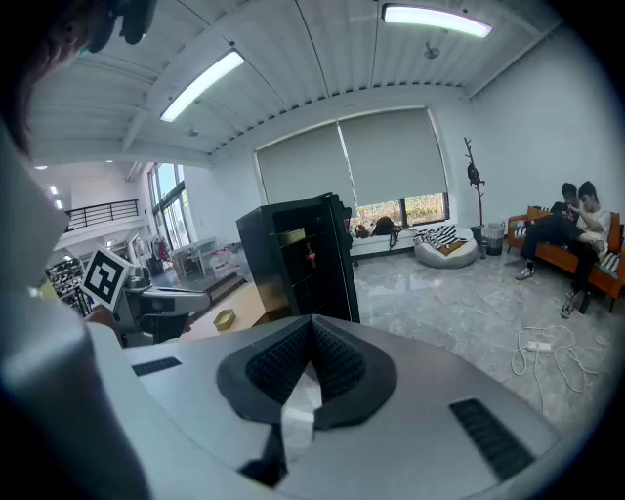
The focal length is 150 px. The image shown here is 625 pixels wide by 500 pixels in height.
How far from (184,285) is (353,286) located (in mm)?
3324

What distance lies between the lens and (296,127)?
217.7 centimetres

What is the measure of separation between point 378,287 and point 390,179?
5.898ft

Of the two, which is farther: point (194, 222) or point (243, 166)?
point (194, 222)

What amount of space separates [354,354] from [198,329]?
3.752 feet

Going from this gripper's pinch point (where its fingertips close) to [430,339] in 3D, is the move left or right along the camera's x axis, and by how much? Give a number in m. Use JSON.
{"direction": "right", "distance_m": 0.840}

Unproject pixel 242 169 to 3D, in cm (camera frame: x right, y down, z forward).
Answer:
(-143.6, -158.3, 262.6)

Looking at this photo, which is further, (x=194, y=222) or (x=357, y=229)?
(x=194, y=222)

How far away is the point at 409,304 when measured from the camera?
1207 millimetres

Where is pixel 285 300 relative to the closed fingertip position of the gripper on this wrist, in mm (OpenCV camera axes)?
(-106, 162, 469)

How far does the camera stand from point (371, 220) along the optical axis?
2544 mm

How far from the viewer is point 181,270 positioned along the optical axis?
115.18 inches

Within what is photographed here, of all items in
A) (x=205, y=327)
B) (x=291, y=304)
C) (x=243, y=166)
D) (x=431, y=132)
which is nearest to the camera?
(x=291, y=304)

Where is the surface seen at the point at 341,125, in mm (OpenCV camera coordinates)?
(483, -2124, 2120)

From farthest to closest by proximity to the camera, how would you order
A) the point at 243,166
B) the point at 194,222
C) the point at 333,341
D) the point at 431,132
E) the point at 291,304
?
the point at 194,222 > the point at 243,166 > the point at 431,132 > the point at 291,304 > the point at 333,341

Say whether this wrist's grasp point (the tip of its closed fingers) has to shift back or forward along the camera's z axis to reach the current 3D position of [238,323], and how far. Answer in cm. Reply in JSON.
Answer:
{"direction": "forward", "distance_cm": 68.2}

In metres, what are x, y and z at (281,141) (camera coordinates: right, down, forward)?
(-0.602, -2.016, 2.415)

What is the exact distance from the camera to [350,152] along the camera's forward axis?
87.80 inches

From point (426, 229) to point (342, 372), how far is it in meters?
2.727

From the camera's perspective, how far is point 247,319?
32.08 inches

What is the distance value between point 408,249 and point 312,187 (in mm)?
2005

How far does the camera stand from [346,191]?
243.1 cm

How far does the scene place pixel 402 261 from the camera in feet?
6.703

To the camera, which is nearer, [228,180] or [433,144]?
[433,144]

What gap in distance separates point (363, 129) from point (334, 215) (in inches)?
94.76

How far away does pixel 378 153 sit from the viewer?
6.932 feet

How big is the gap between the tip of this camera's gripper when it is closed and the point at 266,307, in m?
0.802
